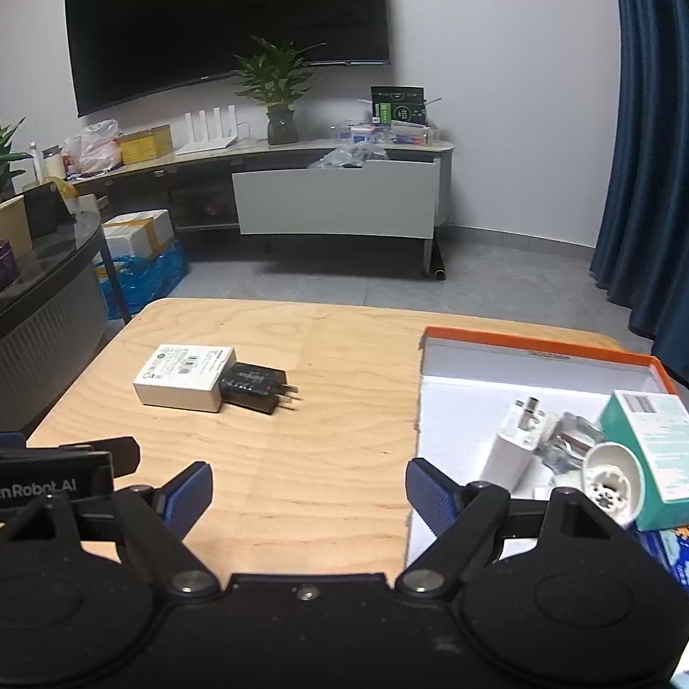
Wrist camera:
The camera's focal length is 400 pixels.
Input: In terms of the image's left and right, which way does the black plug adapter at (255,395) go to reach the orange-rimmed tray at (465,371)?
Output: Right.
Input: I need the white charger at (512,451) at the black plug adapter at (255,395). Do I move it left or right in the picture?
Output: Left.
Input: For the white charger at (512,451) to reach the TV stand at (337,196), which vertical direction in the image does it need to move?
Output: Up.
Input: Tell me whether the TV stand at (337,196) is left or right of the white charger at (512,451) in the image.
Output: Left.
